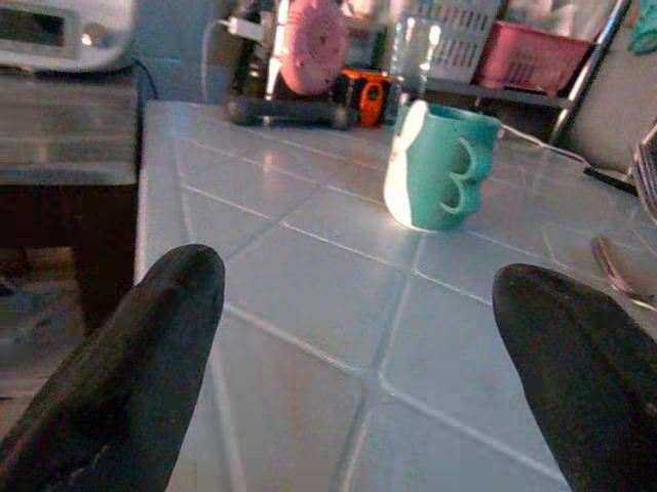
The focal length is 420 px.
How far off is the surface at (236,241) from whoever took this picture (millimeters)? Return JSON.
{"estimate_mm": 278}

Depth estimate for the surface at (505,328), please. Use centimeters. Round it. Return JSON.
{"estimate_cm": 10}

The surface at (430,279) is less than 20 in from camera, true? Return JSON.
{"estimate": true}

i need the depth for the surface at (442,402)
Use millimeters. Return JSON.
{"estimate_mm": 181}

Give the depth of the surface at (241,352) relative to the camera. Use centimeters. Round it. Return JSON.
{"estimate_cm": 19}

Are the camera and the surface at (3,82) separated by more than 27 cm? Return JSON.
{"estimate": true}

